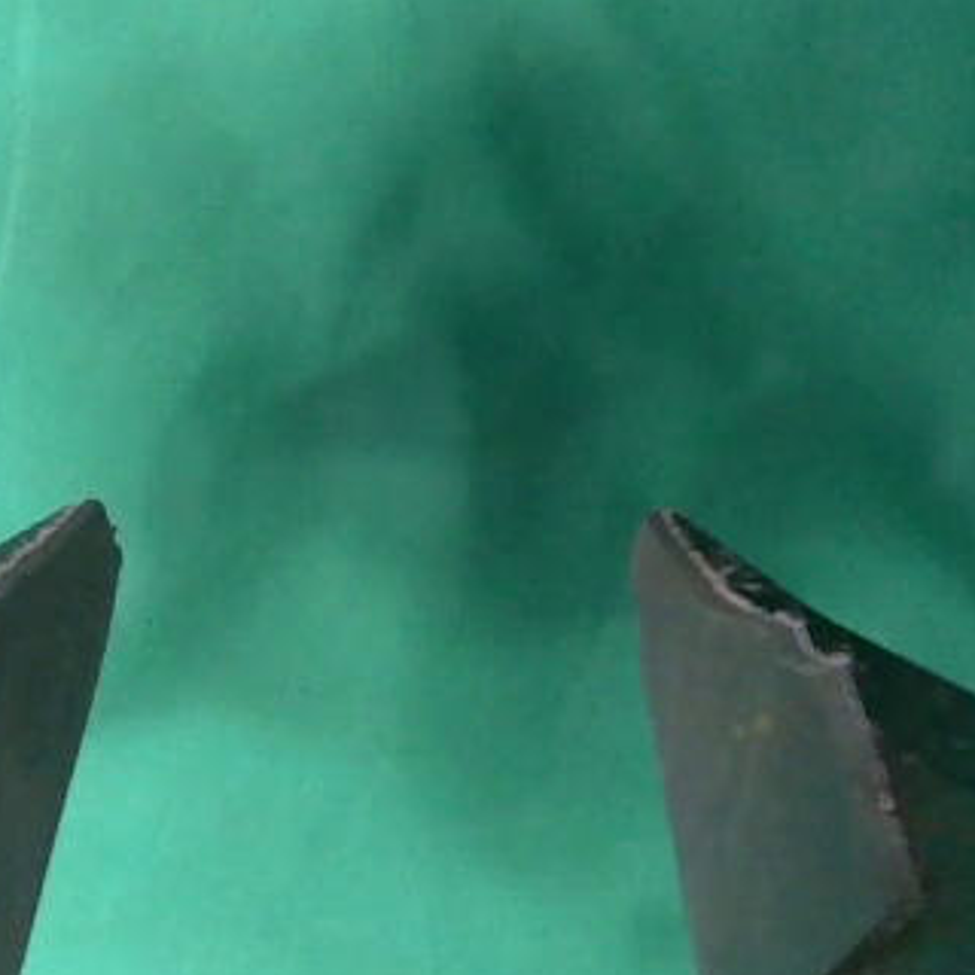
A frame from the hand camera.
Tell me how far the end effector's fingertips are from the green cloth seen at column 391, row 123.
Around 2.0 in, I'd say.
